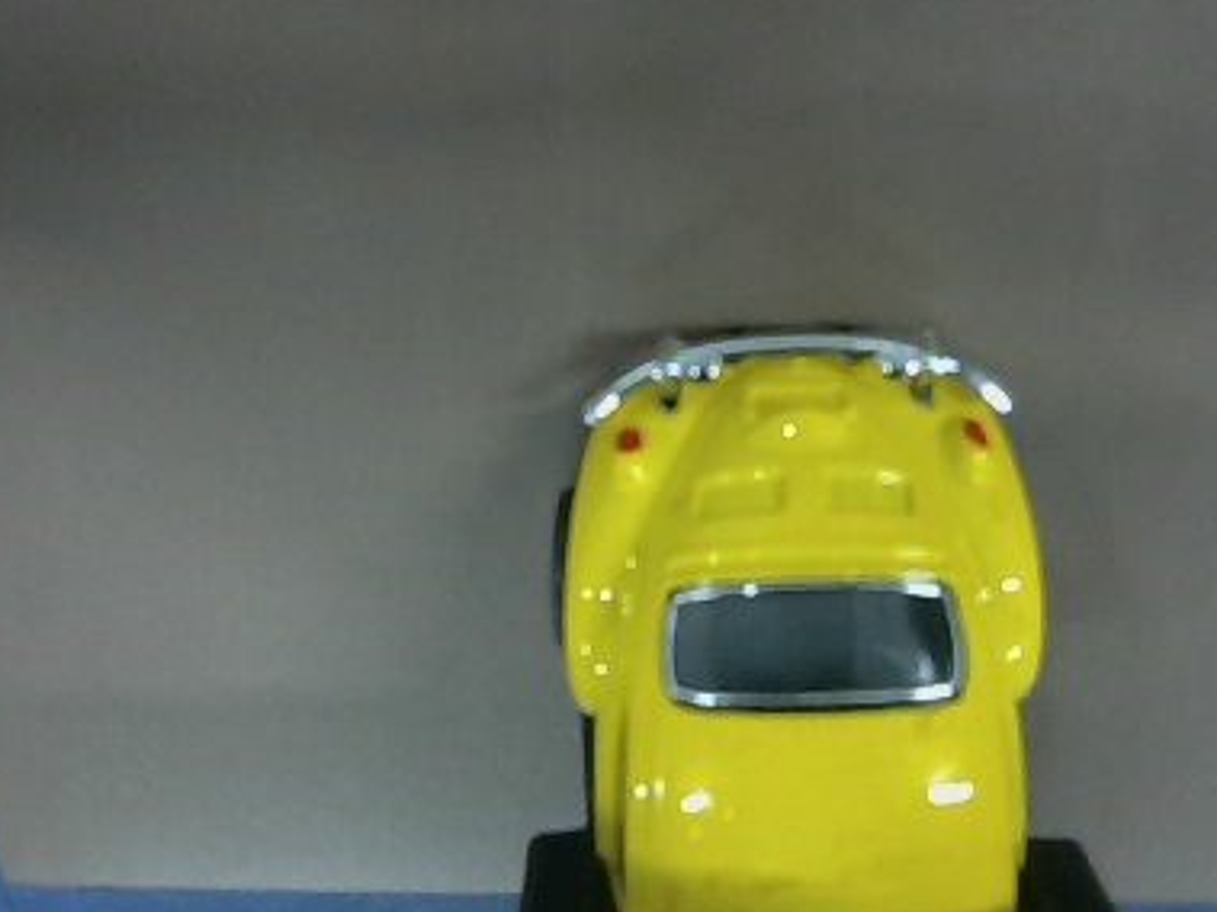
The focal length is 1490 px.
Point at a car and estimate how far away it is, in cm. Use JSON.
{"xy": [794, 541], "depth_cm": 13.6}
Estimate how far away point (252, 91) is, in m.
0.144
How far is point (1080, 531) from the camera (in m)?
0.161
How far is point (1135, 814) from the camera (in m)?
0.176
